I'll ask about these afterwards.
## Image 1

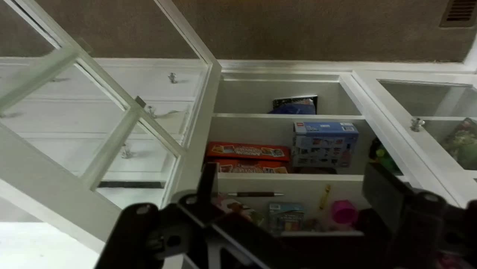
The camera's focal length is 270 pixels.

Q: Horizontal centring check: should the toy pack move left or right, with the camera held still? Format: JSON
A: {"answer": "left"}
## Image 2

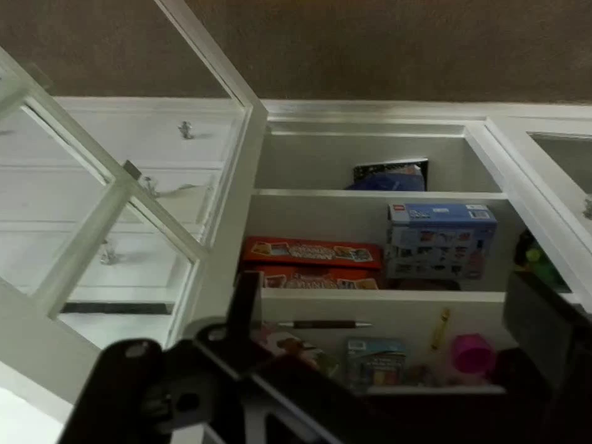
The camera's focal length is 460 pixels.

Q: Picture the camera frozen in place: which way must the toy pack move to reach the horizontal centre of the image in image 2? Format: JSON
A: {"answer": "left"}
